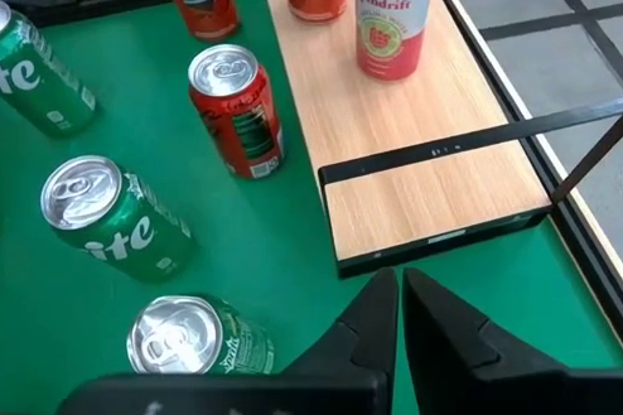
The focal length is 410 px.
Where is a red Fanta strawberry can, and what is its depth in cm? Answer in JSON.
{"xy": [390, 15], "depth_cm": 33.7}
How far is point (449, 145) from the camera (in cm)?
22.5
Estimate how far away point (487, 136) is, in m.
0.231
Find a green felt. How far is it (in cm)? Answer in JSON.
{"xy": [57, 304], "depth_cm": 36.1}
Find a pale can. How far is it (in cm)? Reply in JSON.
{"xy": [191, 336], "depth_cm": 23.1}
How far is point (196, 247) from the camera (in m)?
0.384
